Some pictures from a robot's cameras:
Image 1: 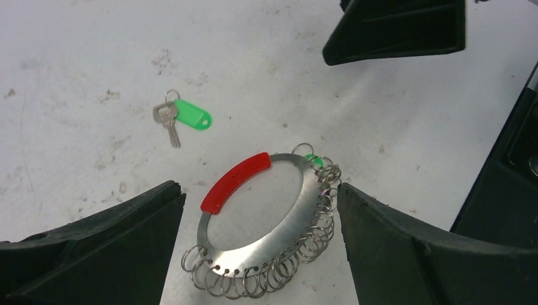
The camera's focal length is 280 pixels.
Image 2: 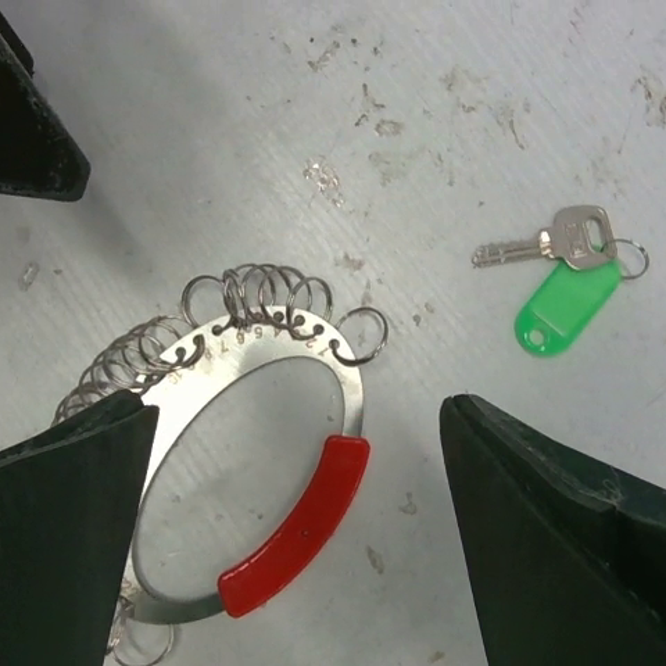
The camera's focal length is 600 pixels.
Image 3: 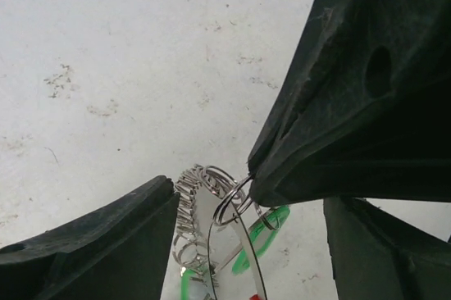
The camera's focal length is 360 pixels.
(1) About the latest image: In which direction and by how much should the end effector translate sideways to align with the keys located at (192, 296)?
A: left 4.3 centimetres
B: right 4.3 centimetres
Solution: A
